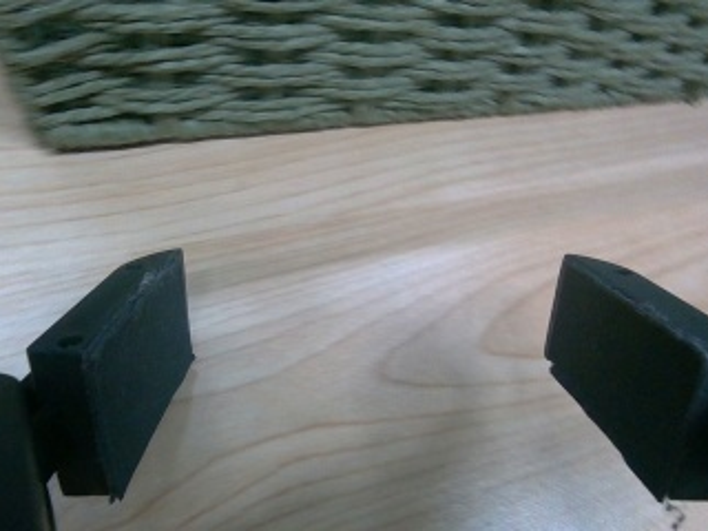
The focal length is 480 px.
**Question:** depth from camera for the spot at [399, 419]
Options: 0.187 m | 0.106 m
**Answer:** 0.106 m

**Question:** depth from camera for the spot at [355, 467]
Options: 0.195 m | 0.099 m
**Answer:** 0.099 m

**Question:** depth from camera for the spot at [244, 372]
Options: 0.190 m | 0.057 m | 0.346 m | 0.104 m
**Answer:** 0.104 m

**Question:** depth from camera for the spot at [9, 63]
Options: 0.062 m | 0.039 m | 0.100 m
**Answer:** 0.100 m

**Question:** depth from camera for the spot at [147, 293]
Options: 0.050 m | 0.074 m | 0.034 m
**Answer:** 0.074 m

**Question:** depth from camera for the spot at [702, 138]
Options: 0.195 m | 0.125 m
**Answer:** 0.195 m

